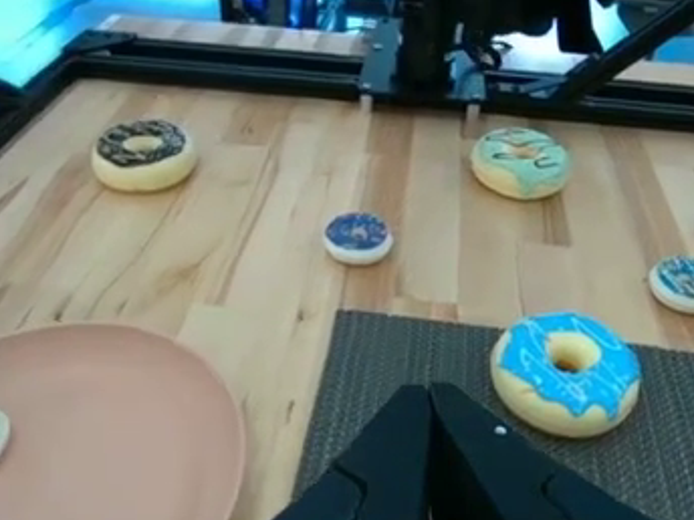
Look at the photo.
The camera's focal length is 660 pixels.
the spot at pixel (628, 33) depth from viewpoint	63.5 centimeters.
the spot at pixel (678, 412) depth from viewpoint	36.7 centimeters.
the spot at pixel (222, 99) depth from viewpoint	67.8 centimeters.
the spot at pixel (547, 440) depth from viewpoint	35.0 centimeters.
